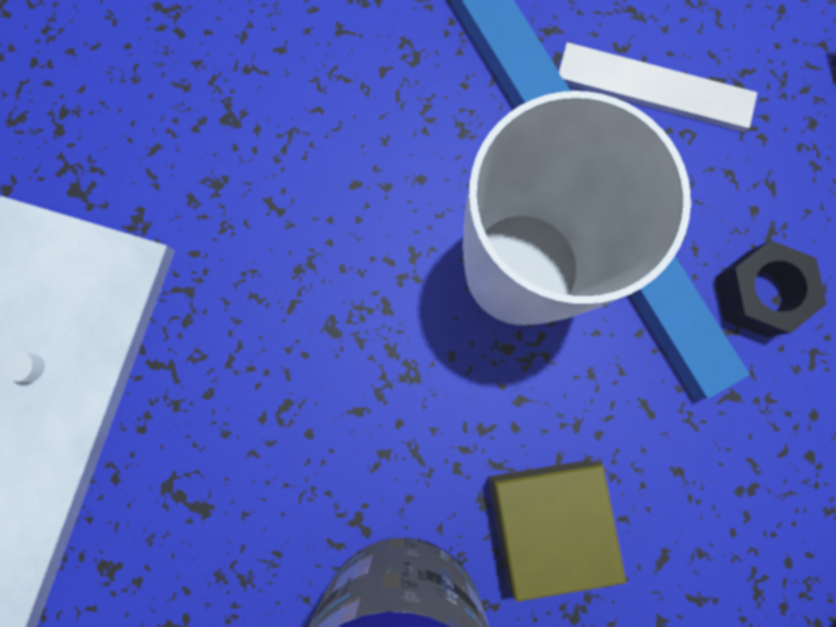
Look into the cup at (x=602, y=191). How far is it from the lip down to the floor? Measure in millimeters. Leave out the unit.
107
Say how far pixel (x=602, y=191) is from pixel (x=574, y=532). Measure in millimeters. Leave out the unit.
145
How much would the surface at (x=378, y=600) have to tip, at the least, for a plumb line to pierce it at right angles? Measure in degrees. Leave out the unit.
90
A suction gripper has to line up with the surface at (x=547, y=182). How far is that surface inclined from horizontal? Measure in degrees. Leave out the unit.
85
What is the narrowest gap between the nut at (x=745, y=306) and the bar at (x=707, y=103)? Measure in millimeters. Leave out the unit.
63
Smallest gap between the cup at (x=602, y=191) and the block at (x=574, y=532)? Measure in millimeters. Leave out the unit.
65
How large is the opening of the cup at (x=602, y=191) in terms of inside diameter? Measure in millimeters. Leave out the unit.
66
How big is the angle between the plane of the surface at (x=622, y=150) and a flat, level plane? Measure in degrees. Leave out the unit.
88
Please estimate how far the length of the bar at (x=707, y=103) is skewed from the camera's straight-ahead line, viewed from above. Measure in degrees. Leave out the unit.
74
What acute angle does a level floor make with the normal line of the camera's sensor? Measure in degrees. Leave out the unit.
82
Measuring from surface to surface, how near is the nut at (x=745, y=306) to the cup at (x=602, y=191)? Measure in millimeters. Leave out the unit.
66
